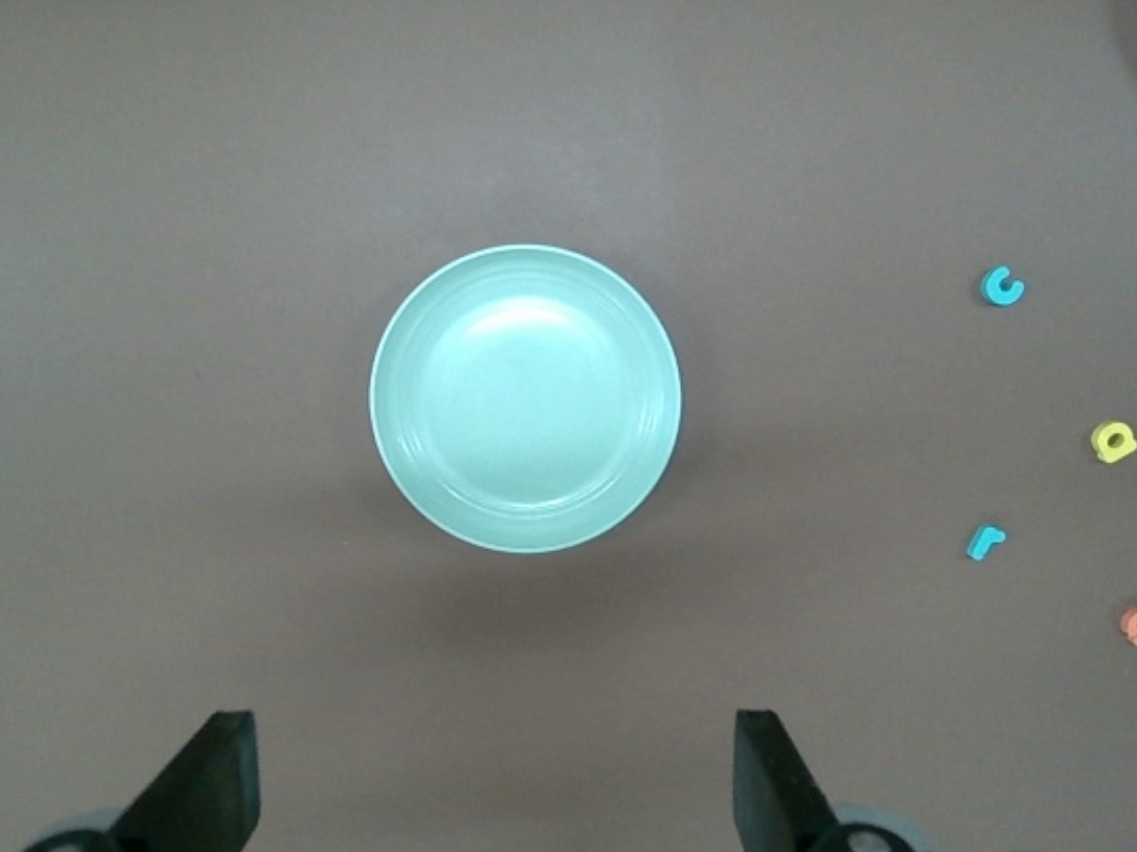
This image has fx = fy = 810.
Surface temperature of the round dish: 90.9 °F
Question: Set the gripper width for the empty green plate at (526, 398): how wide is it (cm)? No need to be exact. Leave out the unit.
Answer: 20

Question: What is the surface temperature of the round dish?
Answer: The surface temperature of the round dish is 90.9 °F.

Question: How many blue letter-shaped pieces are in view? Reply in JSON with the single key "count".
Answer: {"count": 2}

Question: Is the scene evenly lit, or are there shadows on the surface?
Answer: There are soft shadows on the surface, so it isn't evenly lit.

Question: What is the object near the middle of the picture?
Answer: It is a round, pale turquoise plate.

